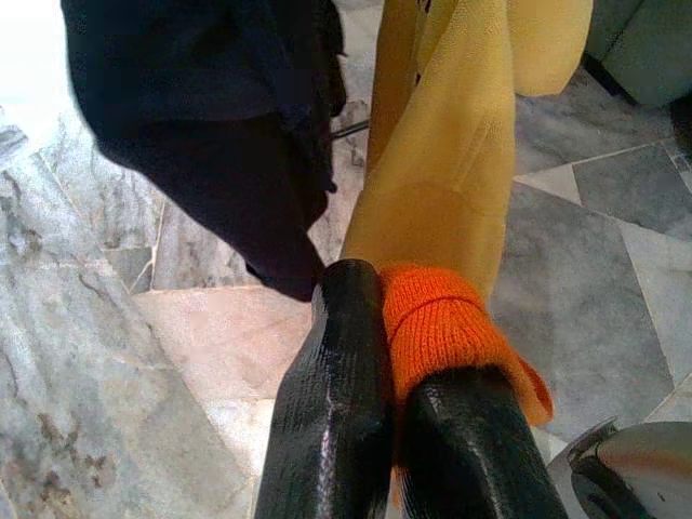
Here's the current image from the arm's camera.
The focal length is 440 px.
What's the depth of pixel 621,23 in this frame? Use millimeters. No need to be exact. 887
What's the depth of pixel 116,215 in this frame? Use millimeters. No need to be exact. 893
What's the depth of pixel 102,466 in this frame? Use millimeters. No need to be exact. 701
What's the depth of pixel 25,203 in this frame? Use millimeters. No need to be exact. 906
What's the depth of pixel 661,376 in this frame? Use millimeters. No need to be exact. 767
